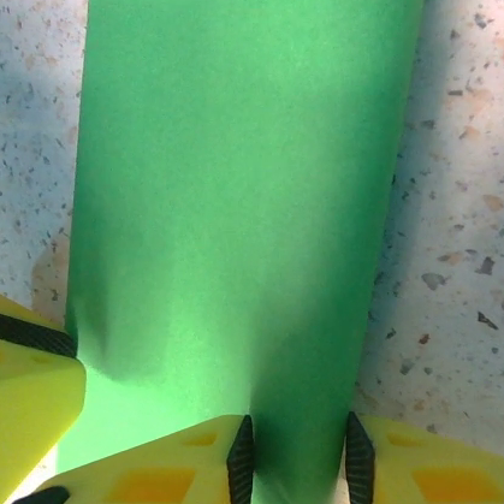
Point the gripper at the green sheet at (241,111): going by the camera picture, up or down?
(A) up
(B) down
(A) up

Let me know the depth of the green sheet at (241,111).
(A) 19.0 centimeters
(B) 9.4 centimeters
(C) 13.4 centimeters
(D) 27.0 centimeters
(B) 9.4 centimeters

The green sheet at (241,111) is on the left or the right of the end effector?
(A) right
(B) left
(B) left

